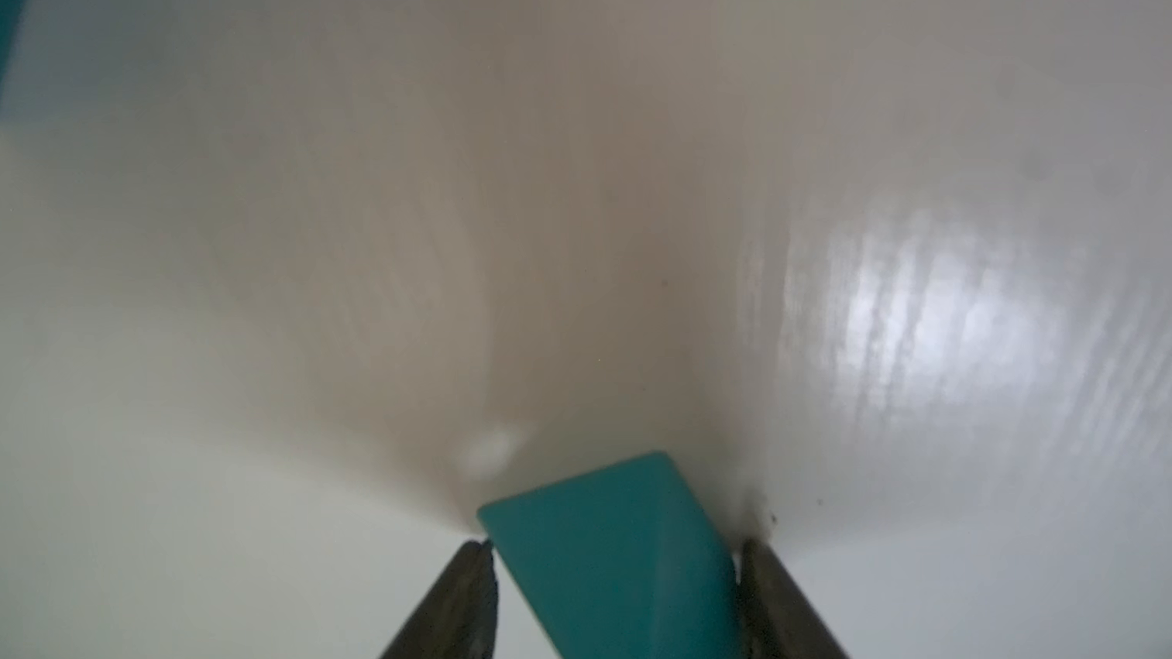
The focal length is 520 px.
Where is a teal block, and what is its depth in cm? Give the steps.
Location: (610, 545)
Opposite edges: (561, 656), (730, 553)
Size in pixels = sqrt((730 - 561)^2 + (656 - 553)^2) = 198 px
Real size ≈ 3.2 cm
Depth = focal length * real size / size in pixels = 520 * 3.2 / 198 = 8.4 cm
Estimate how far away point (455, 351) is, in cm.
8.0
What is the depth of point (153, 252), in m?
0.078
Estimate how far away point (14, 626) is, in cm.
15.4
